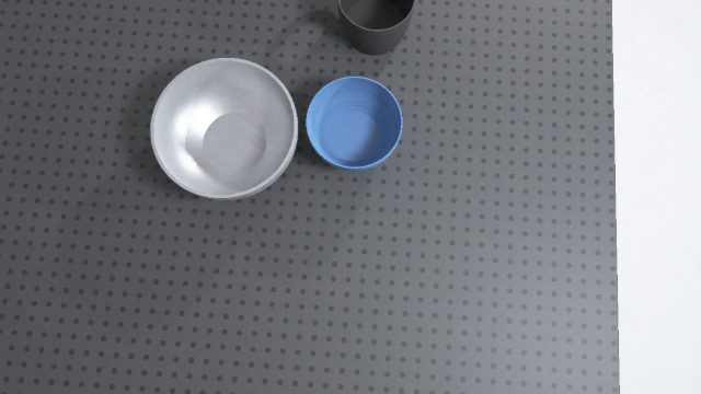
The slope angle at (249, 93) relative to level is 43 degrees.
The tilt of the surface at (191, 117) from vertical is 50 degrees.
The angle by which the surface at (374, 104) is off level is 59 degrees.
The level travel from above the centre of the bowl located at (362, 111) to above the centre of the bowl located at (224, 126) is 136 millimetres.
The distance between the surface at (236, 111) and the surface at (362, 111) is 145 millimetres.
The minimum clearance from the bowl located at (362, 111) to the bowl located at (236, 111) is 9 millimetres.
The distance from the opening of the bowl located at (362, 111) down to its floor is 52 millimetres.
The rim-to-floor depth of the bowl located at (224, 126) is 59 millimetres.
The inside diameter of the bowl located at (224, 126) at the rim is 146 millimetres.
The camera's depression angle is 78 degrees.
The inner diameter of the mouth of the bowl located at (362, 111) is 99 millimetres.
